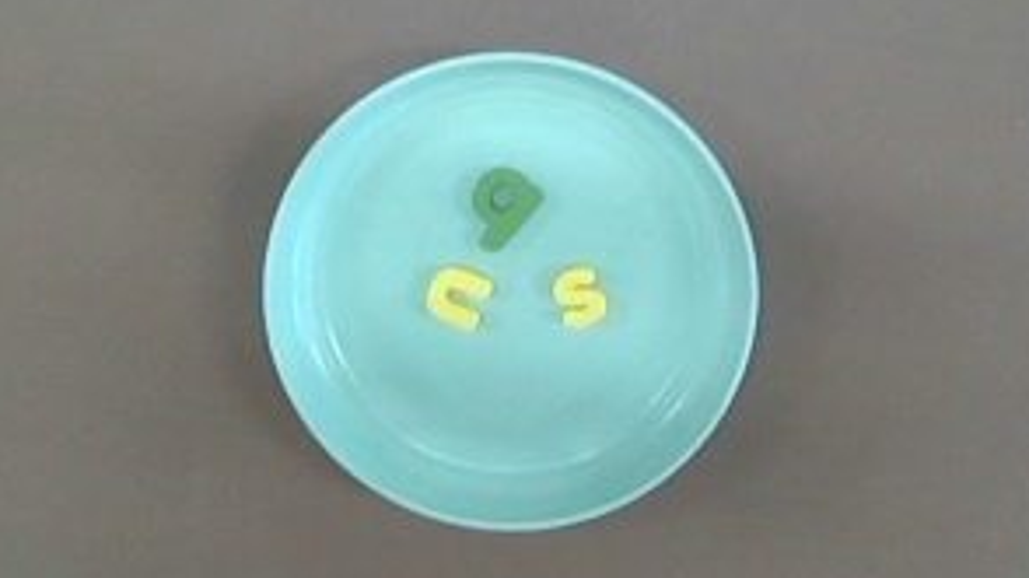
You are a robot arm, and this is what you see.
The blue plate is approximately 0.199 metres in width.
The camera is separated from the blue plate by 0.565 metres.
